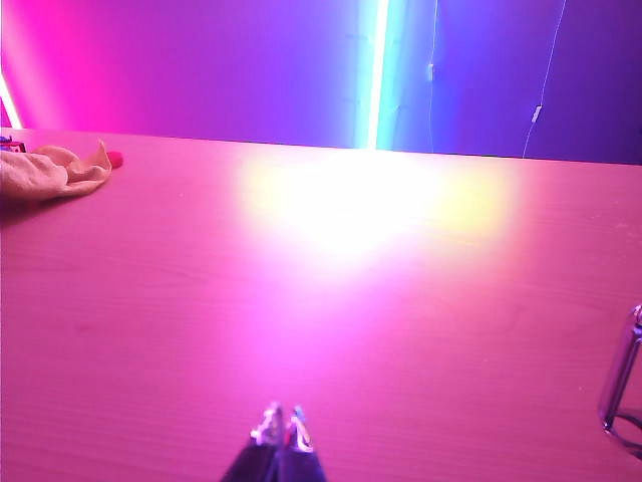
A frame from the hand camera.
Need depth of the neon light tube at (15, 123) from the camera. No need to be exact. around 201 cm
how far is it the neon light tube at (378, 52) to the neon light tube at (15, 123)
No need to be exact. around 161 cm
